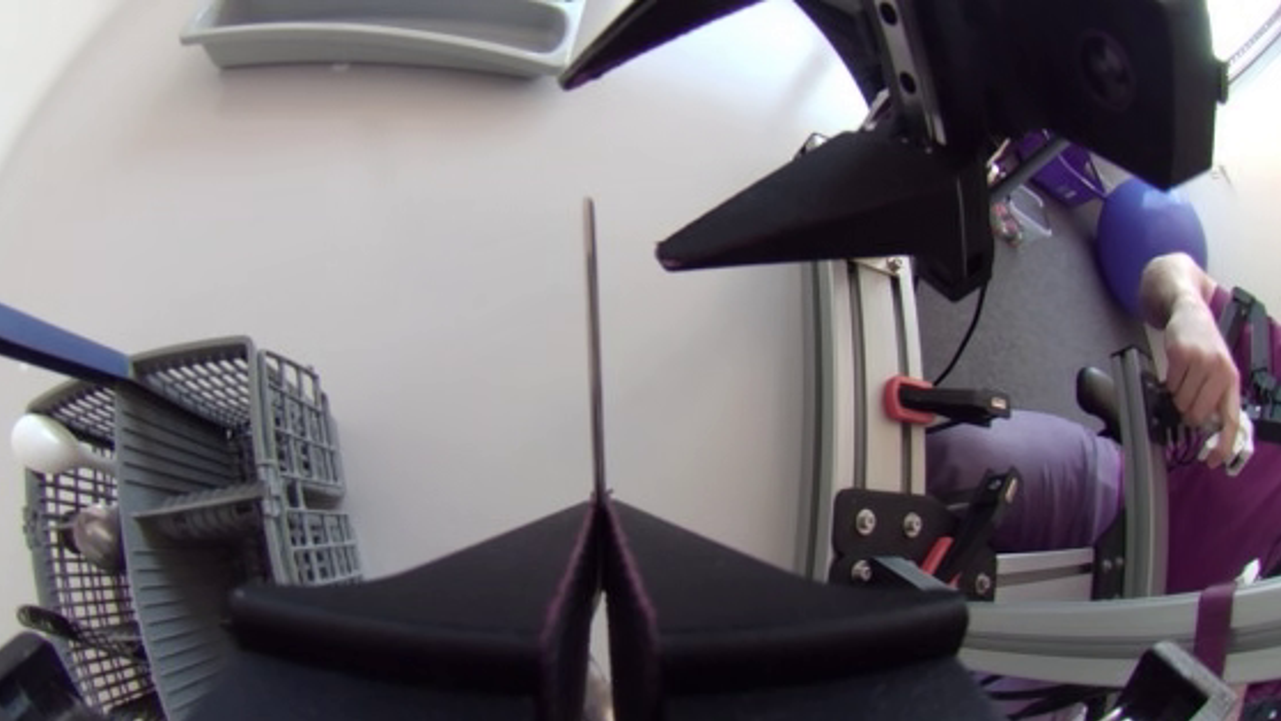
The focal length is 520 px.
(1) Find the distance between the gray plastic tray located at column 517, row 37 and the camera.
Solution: roughly 37.9 centimeters
